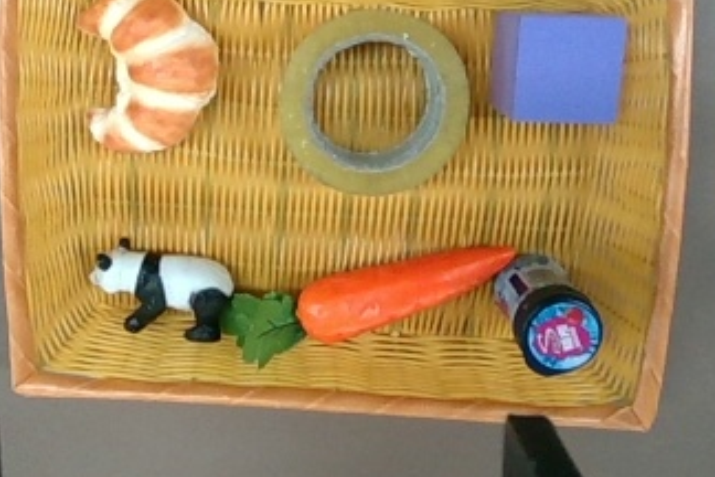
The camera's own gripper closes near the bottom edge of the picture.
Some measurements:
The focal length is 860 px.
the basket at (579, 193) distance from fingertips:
436 mm
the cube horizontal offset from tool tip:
153 mm right
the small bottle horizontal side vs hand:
right
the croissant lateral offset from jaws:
69 mm left
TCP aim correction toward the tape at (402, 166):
67 mm right, 17 mm up
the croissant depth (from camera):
497 mm
